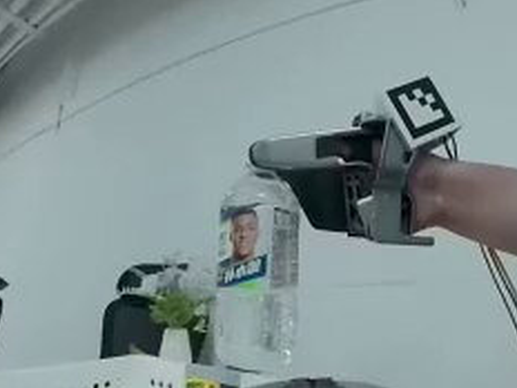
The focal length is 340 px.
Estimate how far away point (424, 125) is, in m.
0.286
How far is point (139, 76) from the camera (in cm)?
172.1
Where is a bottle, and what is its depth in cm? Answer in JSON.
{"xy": [259, 277], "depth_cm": 27.0}
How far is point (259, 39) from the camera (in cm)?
140.3
